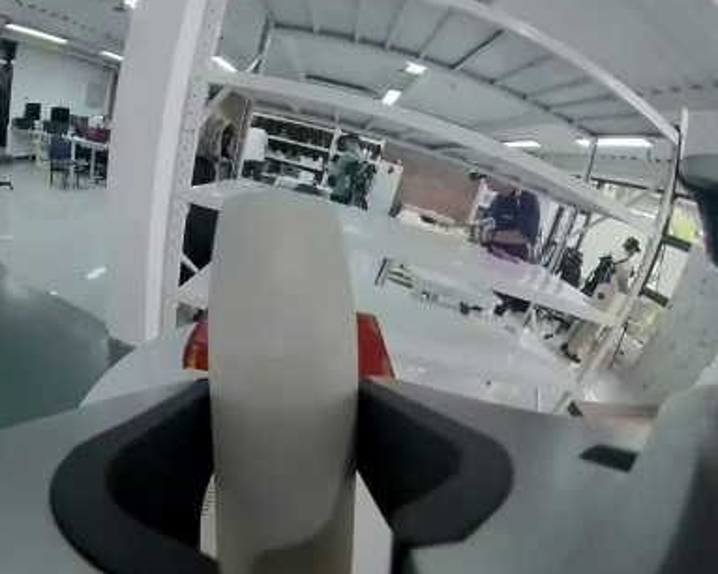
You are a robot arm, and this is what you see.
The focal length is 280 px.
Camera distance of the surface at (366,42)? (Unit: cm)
112.4
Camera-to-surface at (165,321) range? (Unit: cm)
104.2
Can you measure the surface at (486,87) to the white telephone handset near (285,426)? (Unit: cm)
173.8
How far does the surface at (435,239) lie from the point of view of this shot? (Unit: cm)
139.4
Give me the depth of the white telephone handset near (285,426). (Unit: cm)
9.9
